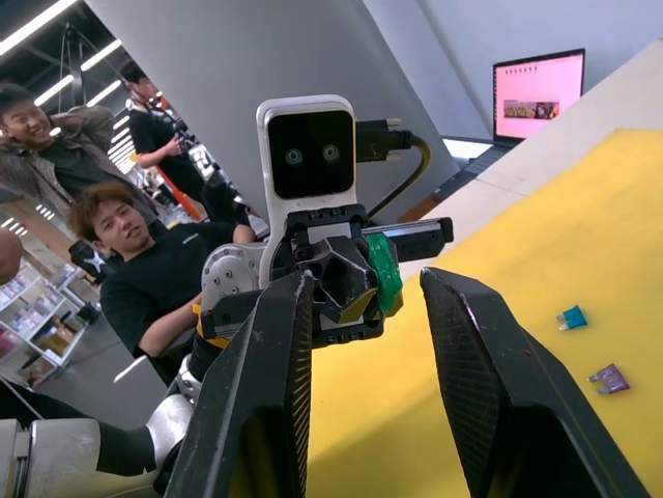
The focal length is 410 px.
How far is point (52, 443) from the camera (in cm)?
28.0
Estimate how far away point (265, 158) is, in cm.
19.6
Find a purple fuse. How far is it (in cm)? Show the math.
Location: (611, 378)
Edges: (595, 390), (621, 374)
Apparent size = √((621 − 595)² + (390 − 374)²) = 31 px
Real size ≈ 1.9 cm
Distance from the camera = focal length × real size / apparent size = 410 × 1.9 / 31 = 25.1 cm
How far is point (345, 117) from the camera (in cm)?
19.3
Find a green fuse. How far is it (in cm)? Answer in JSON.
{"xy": [390, 284], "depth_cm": 12.3}
